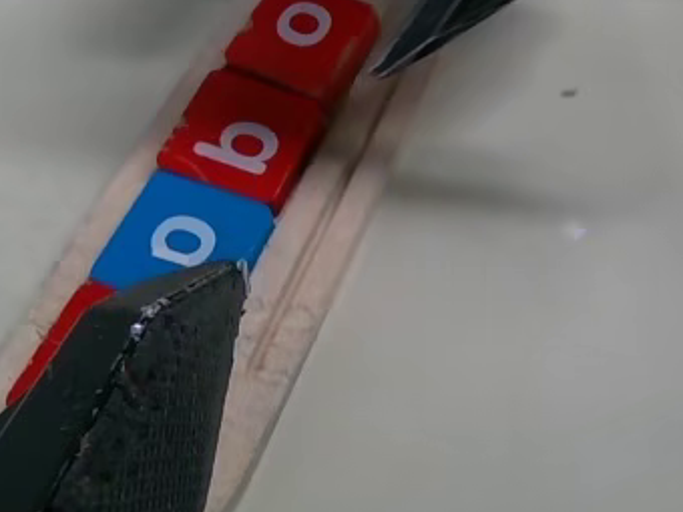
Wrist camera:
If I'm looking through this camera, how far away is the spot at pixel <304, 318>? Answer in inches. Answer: 7.2 inches.
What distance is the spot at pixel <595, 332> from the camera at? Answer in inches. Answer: 7.0 inches.
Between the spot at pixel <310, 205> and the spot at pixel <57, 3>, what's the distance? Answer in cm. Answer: 10.1 centimeters.
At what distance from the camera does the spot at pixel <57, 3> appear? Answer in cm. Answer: 23.4 centimeters.
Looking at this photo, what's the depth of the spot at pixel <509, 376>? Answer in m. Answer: 0.175 meters.
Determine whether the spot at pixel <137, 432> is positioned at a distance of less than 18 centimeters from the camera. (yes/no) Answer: Yes.
